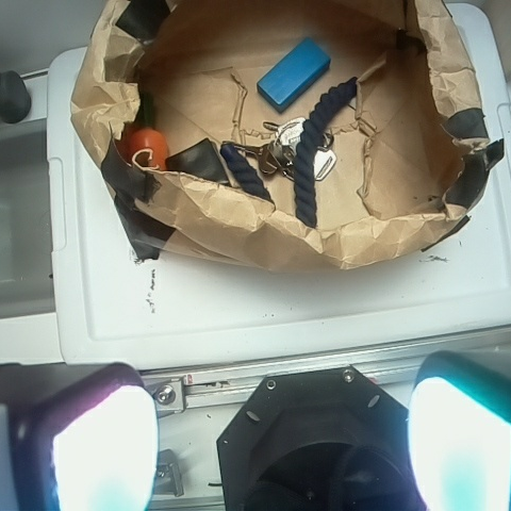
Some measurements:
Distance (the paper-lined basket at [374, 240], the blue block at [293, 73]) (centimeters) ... 18.2
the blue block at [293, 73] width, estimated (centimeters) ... 3.4
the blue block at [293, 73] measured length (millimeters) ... 67
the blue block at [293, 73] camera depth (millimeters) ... 295
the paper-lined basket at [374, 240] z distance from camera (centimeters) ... 19.6
